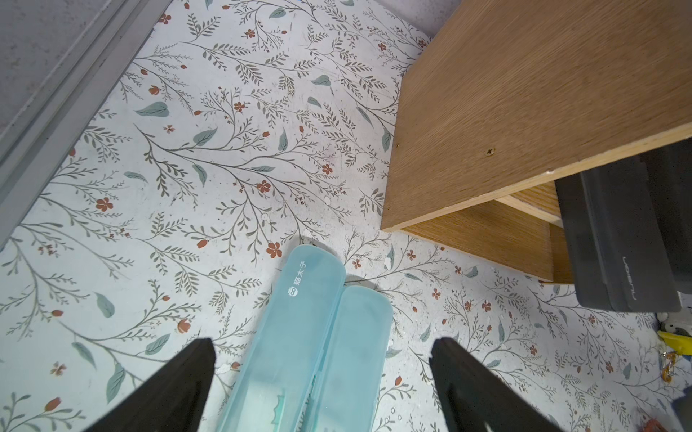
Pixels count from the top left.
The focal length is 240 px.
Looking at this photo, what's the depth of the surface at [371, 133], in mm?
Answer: 377
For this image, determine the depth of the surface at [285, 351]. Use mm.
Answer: 265
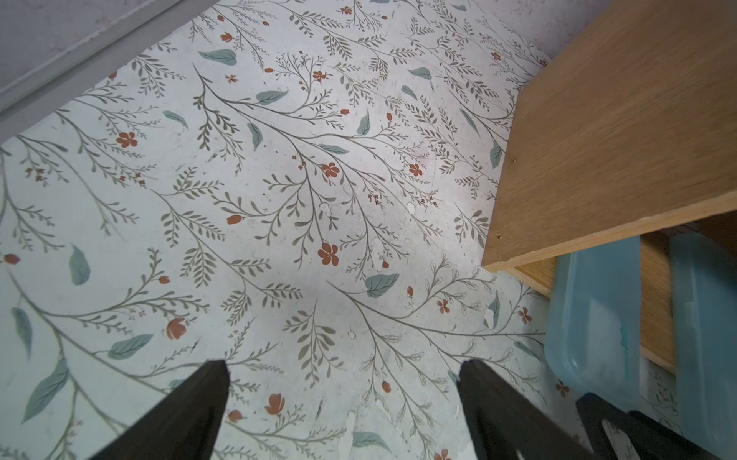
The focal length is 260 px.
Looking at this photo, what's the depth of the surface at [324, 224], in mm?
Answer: 222
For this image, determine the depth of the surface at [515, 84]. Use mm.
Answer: 367
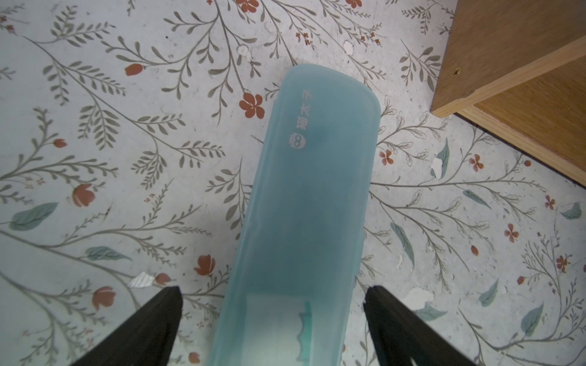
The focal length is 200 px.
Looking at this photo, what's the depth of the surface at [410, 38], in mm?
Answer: 180
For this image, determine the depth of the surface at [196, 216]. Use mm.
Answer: 131
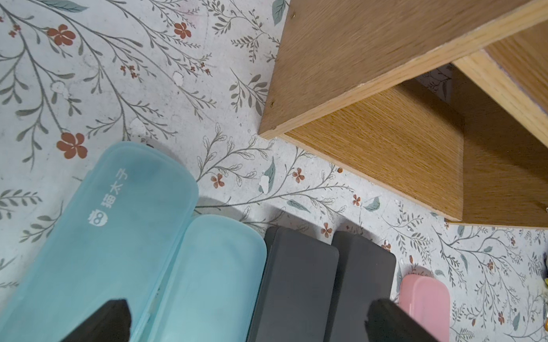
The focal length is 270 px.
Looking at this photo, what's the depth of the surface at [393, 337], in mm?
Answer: 85
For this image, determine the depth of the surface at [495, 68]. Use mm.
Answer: 120
